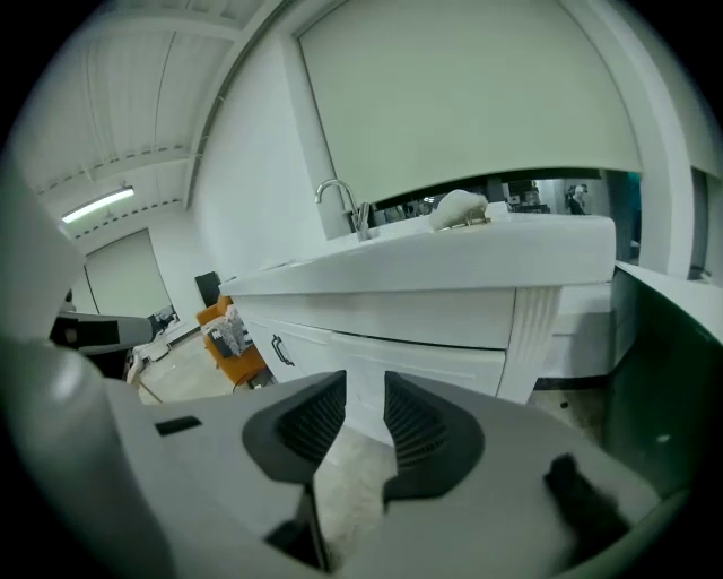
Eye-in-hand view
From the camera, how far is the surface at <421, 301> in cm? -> The surface at <421, 301> sits about 20.1 cm away.
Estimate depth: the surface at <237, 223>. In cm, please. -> 139.1 cm.
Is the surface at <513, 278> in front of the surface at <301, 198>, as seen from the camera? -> yes
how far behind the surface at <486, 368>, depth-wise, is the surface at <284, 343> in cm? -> Roughly 32.7 cm.
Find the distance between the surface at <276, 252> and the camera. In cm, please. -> Its depth is about 117.1 cm.
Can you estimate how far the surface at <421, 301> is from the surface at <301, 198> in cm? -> That's roughly 92.0 cm.
